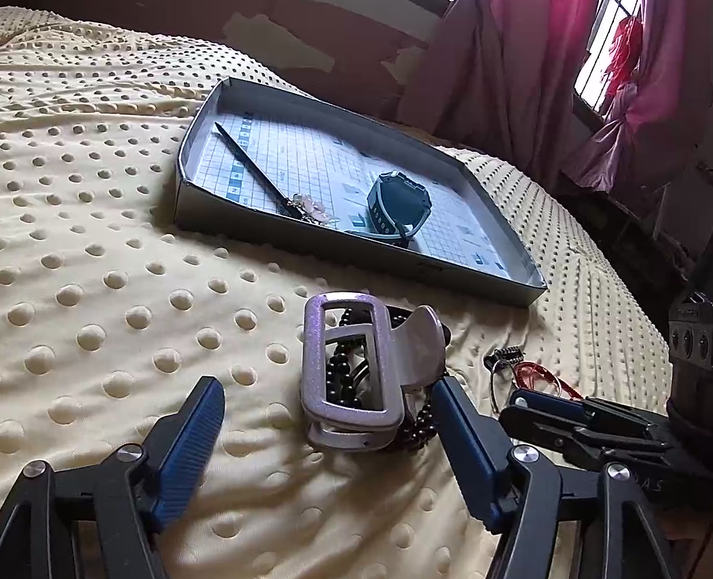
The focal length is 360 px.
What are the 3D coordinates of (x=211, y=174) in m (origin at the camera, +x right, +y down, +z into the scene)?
(-0.112, -0.091, 0.251)

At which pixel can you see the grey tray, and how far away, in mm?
[352, 243], 224 mm

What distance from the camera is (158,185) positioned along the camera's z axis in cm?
20.8

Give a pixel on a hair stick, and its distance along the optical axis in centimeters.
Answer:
[256, 171], 27.5 centimeters

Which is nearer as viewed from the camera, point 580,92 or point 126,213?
point 126,213

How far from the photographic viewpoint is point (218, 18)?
0.804 meters

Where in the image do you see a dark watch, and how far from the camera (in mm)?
[398,202], 300 mm

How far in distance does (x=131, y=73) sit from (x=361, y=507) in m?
0.464

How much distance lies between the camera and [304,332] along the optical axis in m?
0.134

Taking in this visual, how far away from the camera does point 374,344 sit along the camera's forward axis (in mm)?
140

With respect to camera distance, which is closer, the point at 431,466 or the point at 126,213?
the point at 431,466

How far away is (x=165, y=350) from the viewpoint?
4.56 inches

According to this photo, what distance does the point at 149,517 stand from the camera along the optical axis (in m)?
0.054

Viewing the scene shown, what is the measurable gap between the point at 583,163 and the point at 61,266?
61.67 inches

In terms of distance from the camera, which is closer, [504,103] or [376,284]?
[376,284]

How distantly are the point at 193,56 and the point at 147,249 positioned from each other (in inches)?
17.04

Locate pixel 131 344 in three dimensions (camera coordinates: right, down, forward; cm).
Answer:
(-8.1, 2.0, 10.9)

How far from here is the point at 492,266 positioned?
37.3cm

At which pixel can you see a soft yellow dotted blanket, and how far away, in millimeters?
(35, 248), 103 millimeters

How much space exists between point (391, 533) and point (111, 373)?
121 millimetres

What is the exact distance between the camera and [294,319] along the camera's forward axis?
0.555 ft
